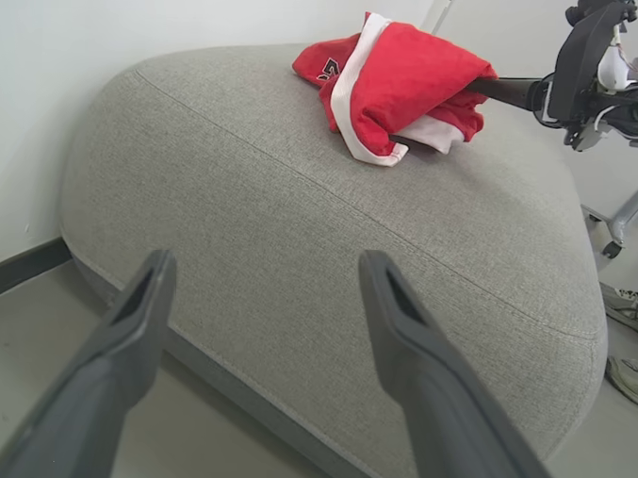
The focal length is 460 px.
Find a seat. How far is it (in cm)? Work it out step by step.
Location: (274, 219)
Opposite edges: (118, 74), (586, 414)
Span in pixels = √((586 − 118)² + (414 − 74)²) = 578 px
Actual span ≈ 52.8 cm
Depth = focal length × actual span ÷ span in pixels = 460 × 52.8 ÷ 578 = 42.0 cm
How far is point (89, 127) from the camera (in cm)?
46.0
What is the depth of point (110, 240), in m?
0.479
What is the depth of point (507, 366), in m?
0.358
